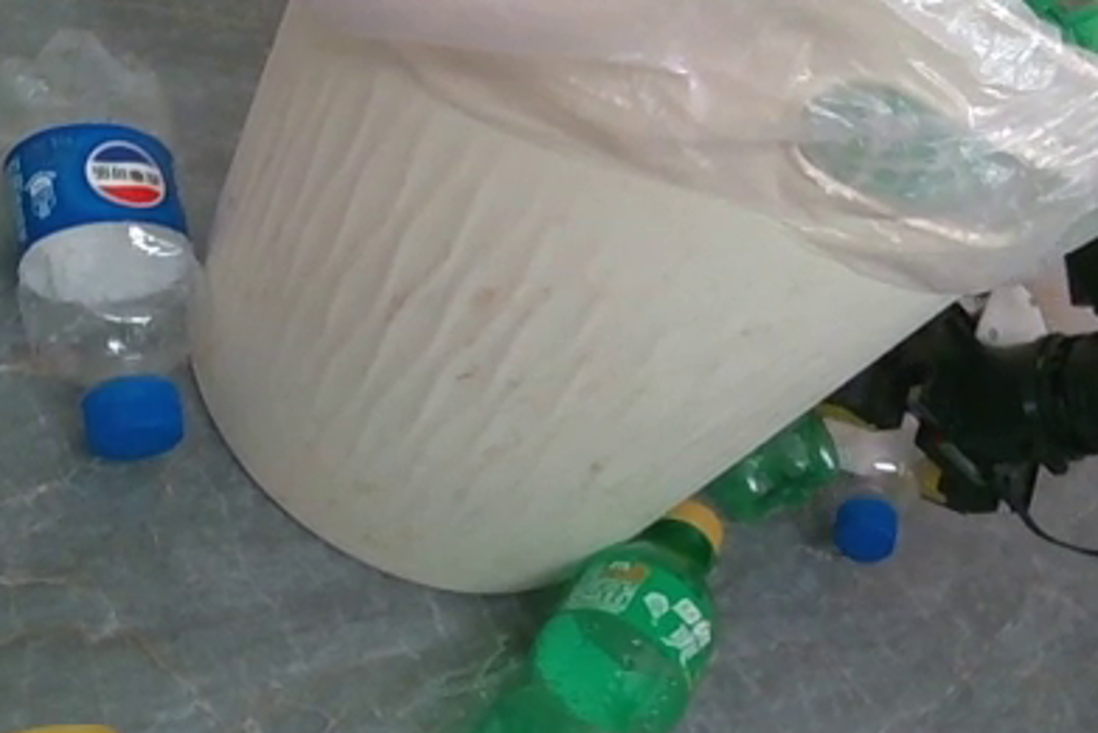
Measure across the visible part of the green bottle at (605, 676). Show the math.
Physical span ≈ 5.6 cm
Edges: (537, 642), (681, 714)
Span in pixels = √((681 - 537)² + (714 - 642)²) = 161 px
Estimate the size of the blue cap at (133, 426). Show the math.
Physical span ≈ 2.8 cm
Edges: (133, 377), (133, 459)
Span in pixels = 459 - 377 = 82 px
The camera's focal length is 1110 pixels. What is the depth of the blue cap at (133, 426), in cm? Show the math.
Depth = focal length × physical span / span in pixels = 1110 × 2.8 / 82 = 37.9 cm
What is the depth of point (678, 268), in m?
0.280
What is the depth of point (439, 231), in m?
0.297
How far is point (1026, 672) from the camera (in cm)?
60.6
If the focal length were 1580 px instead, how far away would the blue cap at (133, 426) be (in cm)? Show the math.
Depth = focal length × physical span / span in pixels = 1580 × 2.8 / 82 = 54.0 cm
